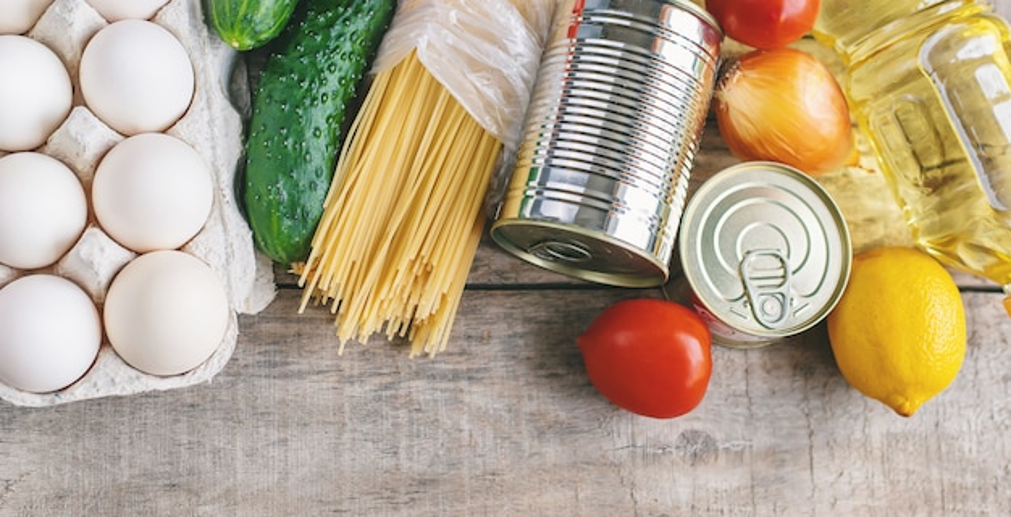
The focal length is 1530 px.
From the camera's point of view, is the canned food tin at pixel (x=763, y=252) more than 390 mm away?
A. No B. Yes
B. Yes
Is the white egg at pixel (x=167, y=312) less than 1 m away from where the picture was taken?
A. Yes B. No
A. Yes
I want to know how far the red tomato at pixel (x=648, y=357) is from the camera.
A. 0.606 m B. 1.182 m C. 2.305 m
A. 0.606 m
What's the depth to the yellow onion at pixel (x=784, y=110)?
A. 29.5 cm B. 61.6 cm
B. 61.6 cm
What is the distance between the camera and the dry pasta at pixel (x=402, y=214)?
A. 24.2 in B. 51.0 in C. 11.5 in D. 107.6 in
A. 24.2 in
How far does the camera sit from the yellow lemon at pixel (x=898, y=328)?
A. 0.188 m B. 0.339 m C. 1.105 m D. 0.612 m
D. 0.612 m
